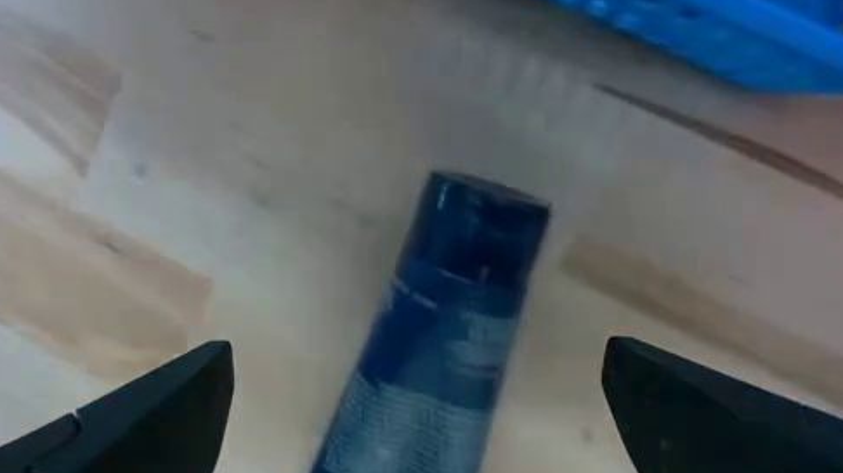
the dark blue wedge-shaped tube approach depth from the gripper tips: 1.8 centimetres
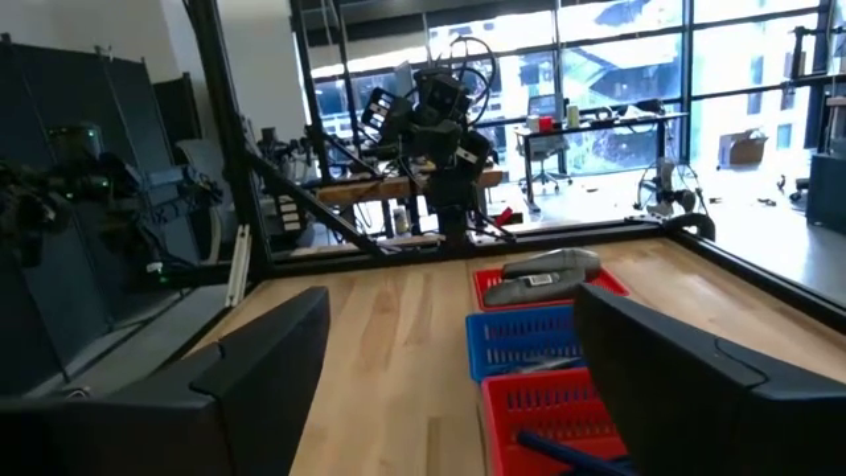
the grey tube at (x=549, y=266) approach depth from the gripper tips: 35.2 centimetres
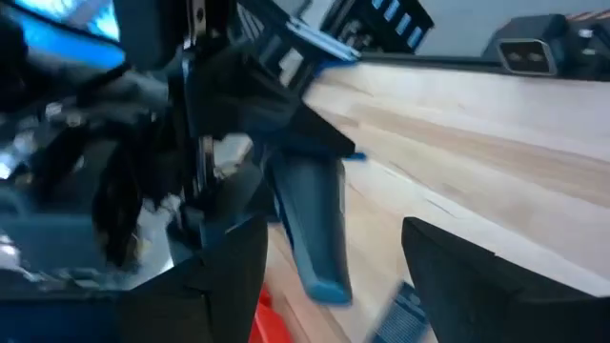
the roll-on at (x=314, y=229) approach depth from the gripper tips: 2.1 centimetres
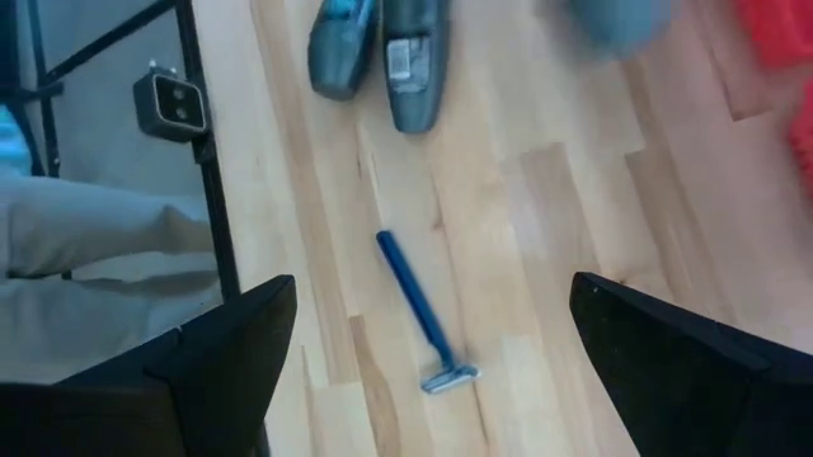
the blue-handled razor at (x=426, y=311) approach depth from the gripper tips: 14.9 centimetres
